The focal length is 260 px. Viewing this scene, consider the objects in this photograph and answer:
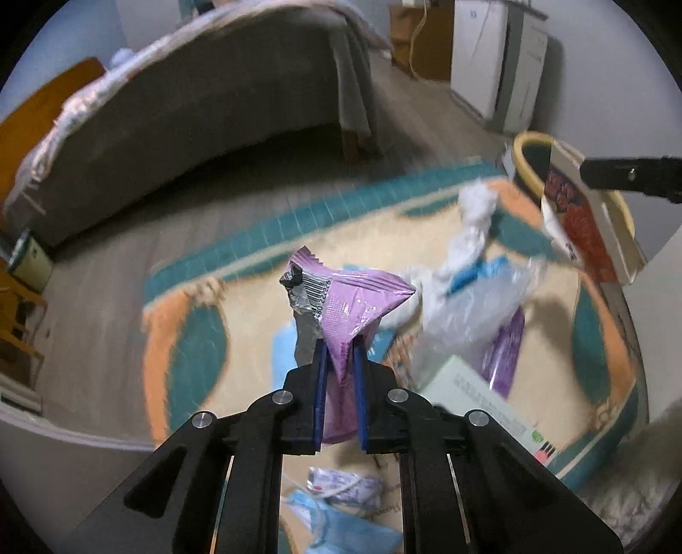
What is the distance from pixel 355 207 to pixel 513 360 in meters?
0.22

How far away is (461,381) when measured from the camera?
12.9 centimetres

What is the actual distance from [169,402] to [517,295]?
320mm

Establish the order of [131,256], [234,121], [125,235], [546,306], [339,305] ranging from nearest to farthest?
[339,305], [546,306], [234,121], [131,256], [125,235]

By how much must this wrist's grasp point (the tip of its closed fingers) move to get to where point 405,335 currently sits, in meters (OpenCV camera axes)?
(0.055, 0.011, 0.086)

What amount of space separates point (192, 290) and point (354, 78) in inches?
20.98

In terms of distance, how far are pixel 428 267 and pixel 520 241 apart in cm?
12.0

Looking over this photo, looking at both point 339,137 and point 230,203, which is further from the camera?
point 339,137

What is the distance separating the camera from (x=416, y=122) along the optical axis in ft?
2.72

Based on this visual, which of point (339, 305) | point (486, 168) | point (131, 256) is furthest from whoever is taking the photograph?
point (131, 256)

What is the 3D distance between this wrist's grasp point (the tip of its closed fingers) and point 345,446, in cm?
10.4

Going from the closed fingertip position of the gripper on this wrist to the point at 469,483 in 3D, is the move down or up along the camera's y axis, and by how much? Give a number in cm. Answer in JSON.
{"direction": "down", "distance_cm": 2.0}

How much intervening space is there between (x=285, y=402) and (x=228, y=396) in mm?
164

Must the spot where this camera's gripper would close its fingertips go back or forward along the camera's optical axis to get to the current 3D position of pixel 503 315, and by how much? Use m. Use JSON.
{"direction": "forward", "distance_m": 0.034}

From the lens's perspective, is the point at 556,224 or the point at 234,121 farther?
the point at 234,121

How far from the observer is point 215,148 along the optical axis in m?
0.59

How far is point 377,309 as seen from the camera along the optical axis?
111mm

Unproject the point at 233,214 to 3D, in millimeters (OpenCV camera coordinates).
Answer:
(-291, -182, 650)

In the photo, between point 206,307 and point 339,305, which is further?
point 206,307

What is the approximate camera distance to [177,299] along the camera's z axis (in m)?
0.25

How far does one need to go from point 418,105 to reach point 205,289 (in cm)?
113.2

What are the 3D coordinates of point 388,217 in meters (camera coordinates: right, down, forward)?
(0.051, -0.069, 0.274)

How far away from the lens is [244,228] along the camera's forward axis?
619 millimetres

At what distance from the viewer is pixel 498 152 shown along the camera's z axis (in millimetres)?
717

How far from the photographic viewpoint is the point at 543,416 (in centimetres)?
15.6

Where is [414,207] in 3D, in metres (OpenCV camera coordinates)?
(0.081, -0.082, 0.276)

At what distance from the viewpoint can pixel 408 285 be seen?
11.7 centimetres
